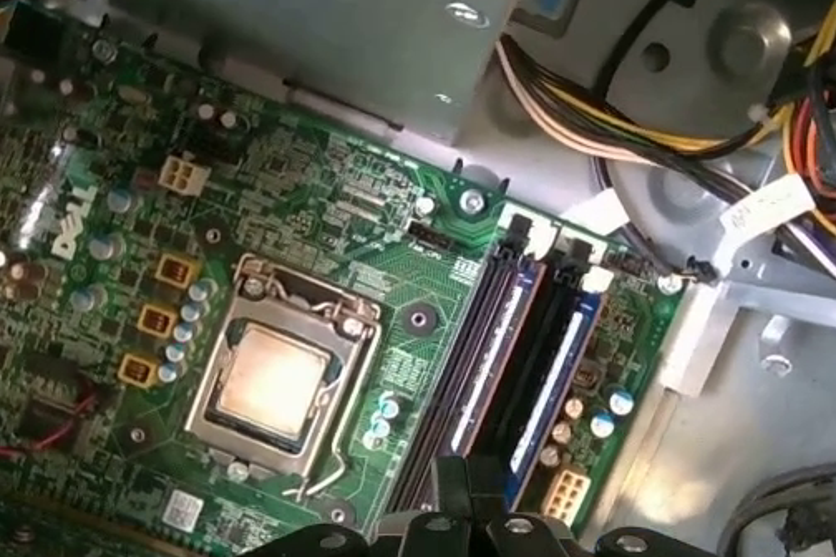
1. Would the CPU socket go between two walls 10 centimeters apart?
yep
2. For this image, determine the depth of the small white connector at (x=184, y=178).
21.1 centimeters
